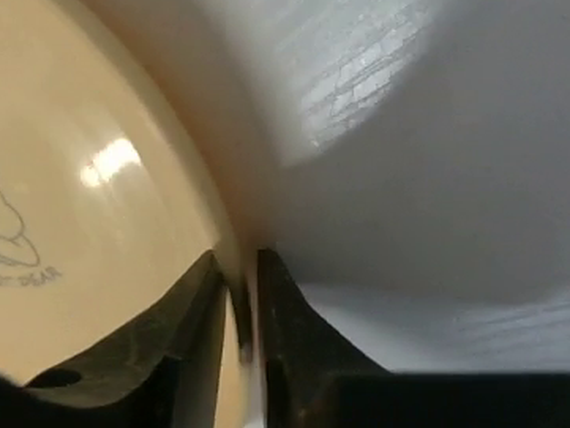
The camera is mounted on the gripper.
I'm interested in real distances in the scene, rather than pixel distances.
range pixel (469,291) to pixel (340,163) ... 3.5 cm
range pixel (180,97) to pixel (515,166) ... 7.1 cm
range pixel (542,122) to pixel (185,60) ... 7.1 cm
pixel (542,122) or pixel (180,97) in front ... pixel (542,122)
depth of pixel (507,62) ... 9.6 cm
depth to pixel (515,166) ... 10.4 cm
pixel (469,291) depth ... 12.1 cm
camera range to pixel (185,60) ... 12.9 cm
